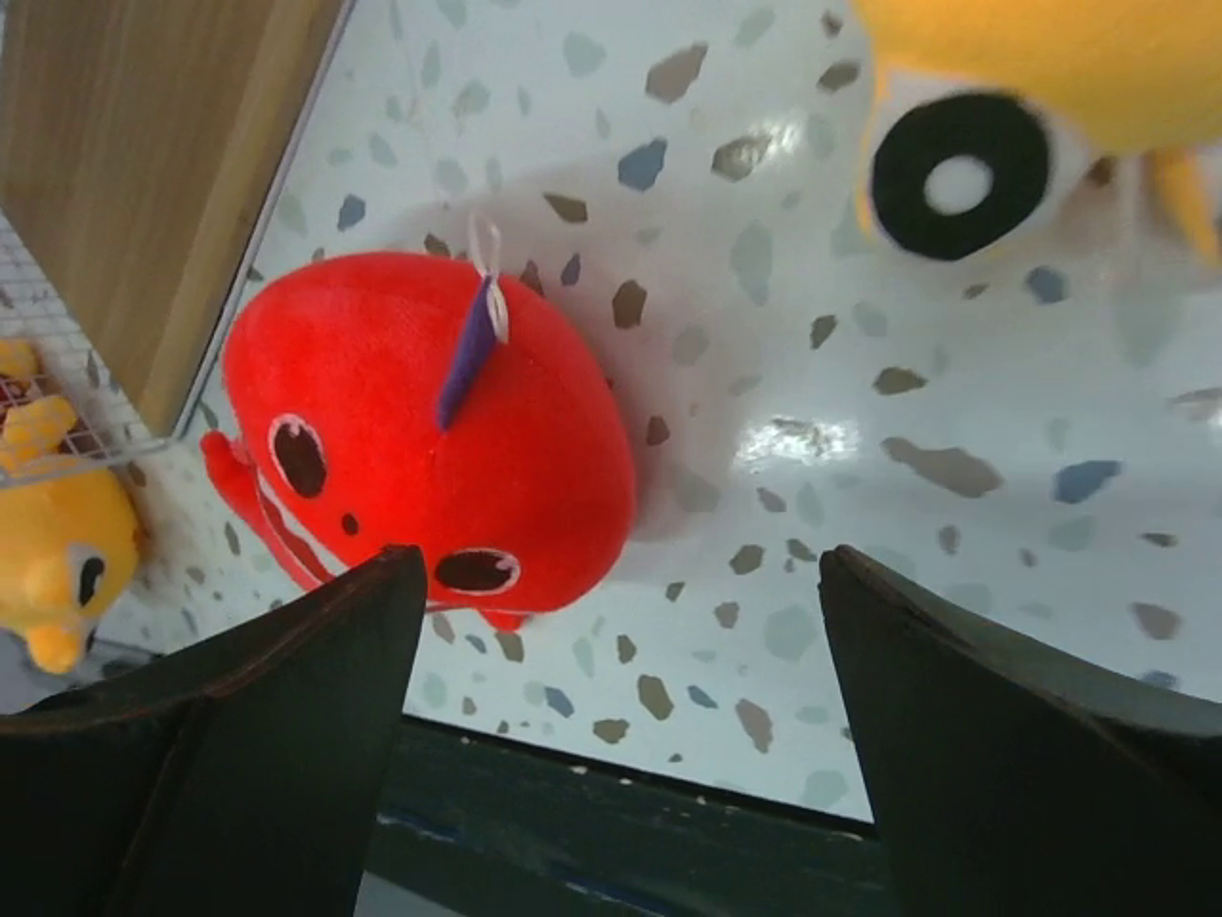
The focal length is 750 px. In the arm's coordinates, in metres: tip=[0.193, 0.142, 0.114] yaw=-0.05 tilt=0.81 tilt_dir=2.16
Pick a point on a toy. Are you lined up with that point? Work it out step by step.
Toy: pixel (1003, 96)
Going straight down, the gripper lands at: (790, 462)
Offset right in the picture ≈ 0.057 m
Offset up in the picture ≈ 0.083 m
Picture right, in the arm's axes = (cos(yaw), sin(yaw)) = (cos(-0.05), sin(-0.05)) = (0.999, -0.050)
Picture up, in the arm's axes = (-sin(yaw), cos(yaw)) = (0.050, 0.999)
Move = offset right * picture right + offset up * picture up = 0.057 * (0.999, -0.050) + 0.083 * (0.050, 0.999) = (0.061, 0.080) m
Goal = tip + move = (0.193, 0.142) + (0.061, 0.080) = (0.254, 0.222) m
Length of the move = sqrt(0.061^2 + 0.080^2) = 0.101 m
Lined up (within 0.02 m)? 0.101 >= 0.02, so no
